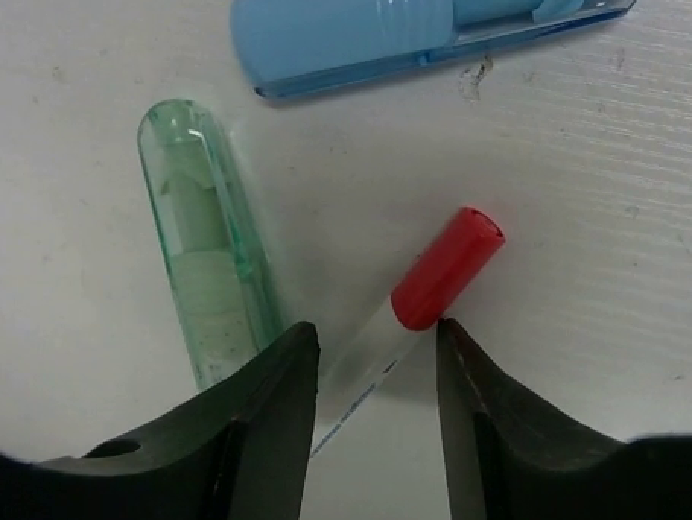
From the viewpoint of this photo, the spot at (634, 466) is 1.3 in away.
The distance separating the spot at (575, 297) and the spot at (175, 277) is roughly 3.9 in.
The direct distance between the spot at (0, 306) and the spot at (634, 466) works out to 8.1 in.
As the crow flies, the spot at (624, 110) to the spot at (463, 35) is 1.5 in.
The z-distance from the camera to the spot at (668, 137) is 4.7 in.
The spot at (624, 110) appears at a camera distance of 4.8 in.
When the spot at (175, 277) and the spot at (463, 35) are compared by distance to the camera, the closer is the spot at (463, 35).
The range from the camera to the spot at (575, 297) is 5.4 in.
